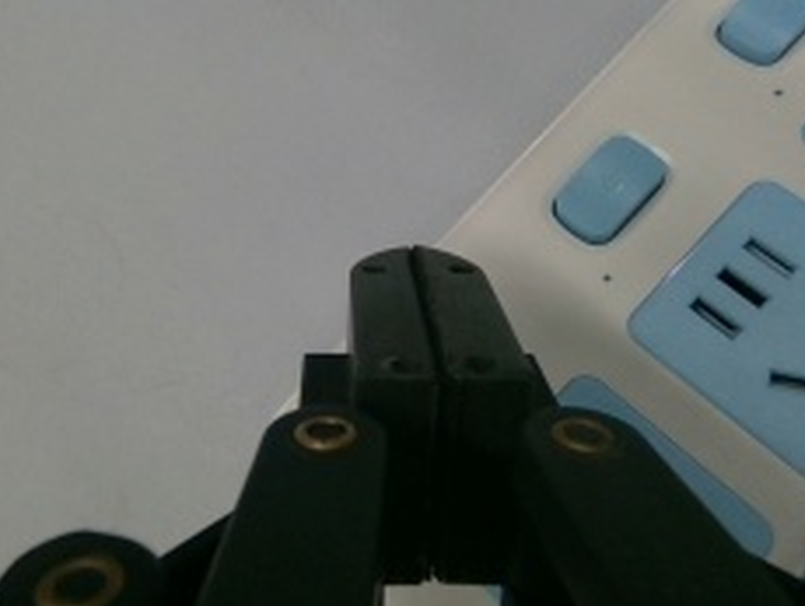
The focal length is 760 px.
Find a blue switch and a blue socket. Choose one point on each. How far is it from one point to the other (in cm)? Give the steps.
Blue switch: at (610, 190), depth: about 12.1 cm
Blue socket: at (799, 324), depth: about 11.0 cm
Offset across the image: about 3.1 cm
Depth offset = 12.1 - 11.0 = 1.1 cm
Distance = sqrt(offset across the image^2 + depth offset^2) = sqrt(3.1^2 + 1.1^2) = 3.3 cm
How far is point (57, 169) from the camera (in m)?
0.186
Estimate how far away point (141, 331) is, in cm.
16.5
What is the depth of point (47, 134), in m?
0.190
